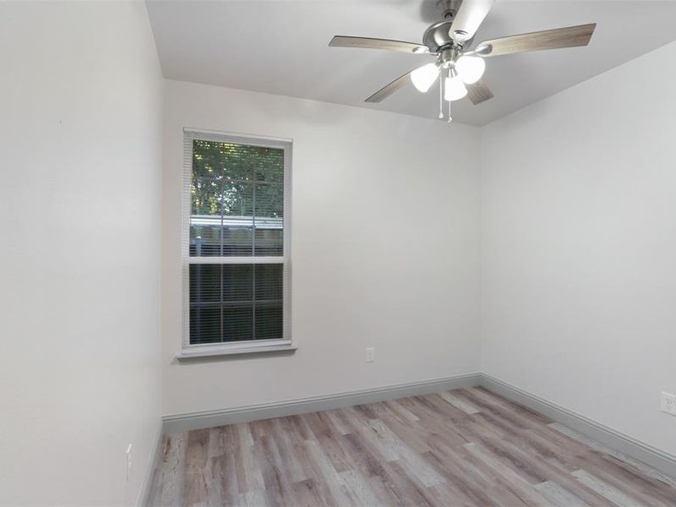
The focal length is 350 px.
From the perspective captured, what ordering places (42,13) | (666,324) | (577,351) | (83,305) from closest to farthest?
(42,13) < (83,305) < (666,324) < (577,351)

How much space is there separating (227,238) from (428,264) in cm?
187

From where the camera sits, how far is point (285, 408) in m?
2.83

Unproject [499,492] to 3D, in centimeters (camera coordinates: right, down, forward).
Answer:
(90, 133, 195)

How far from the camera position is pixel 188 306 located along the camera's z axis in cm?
268

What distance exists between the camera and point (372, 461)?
2.22 meters

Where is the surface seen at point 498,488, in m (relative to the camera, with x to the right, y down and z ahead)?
(0.90, 1.33, 1.97)

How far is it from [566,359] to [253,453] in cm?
244

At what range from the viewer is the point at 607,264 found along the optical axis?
248 centimetres

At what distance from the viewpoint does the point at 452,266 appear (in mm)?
3455

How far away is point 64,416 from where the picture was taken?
836 millimetres

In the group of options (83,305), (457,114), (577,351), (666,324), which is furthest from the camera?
(457,114)

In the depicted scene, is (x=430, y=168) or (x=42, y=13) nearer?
(x=42, y=13)

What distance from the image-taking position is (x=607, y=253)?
2.47m

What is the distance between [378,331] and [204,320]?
150 centimetres

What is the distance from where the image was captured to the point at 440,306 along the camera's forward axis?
11.2ft

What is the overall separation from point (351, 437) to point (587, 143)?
2.78m

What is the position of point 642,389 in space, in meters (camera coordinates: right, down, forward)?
(1.97, 0.88, 2.27)

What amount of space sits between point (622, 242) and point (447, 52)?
1.79 m

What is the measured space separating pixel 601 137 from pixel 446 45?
1569 mm

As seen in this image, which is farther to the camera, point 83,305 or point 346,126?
point 346,126

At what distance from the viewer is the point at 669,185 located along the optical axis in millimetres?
2160

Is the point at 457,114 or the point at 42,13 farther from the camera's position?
the point at 457,114
